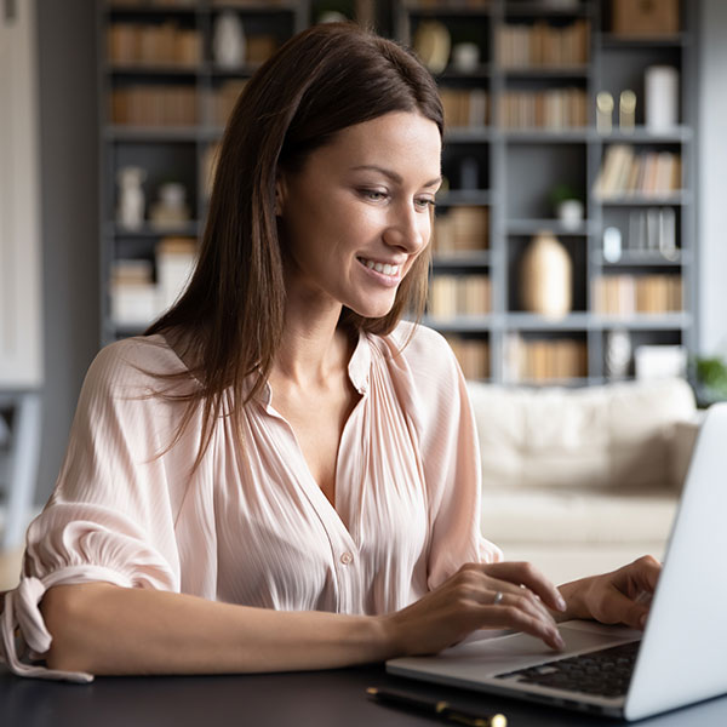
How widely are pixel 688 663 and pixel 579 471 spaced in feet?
11.7

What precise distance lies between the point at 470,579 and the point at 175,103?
5.68 m

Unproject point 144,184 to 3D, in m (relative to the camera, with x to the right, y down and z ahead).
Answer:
(-1.25, -1.02, 6.53)

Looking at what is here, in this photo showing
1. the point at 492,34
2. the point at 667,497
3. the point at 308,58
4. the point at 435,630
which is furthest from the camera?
the point at 492,34

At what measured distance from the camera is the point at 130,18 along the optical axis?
6.44m

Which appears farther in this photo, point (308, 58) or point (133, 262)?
point (133, 262)

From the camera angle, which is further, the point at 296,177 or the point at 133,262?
the point at 133,262

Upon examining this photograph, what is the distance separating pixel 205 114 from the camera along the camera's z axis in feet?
20.8

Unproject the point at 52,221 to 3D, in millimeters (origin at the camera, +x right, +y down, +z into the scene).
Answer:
(-1753, -803, 6426)

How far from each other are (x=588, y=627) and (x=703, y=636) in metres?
0.28

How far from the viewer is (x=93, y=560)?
1109 mm

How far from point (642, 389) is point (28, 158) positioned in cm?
364

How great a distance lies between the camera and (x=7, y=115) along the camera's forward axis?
6.23 m

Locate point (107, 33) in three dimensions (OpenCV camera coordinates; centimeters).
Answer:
(-141, -181, 625)

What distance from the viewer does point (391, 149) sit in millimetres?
1275

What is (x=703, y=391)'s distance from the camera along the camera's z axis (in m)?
6.22

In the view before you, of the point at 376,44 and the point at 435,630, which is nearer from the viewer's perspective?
the point at 435,630

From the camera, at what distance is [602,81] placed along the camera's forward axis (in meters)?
6.62

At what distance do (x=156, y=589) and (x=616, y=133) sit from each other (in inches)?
225

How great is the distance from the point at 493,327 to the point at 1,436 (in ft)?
8.96

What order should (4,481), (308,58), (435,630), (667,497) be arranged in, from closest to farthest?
(435,630)
(308,58)
(667,497)
(4,481)

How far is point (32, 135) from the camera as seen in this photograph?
20.6 ft

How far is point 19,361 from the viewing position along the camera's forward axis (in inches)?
249
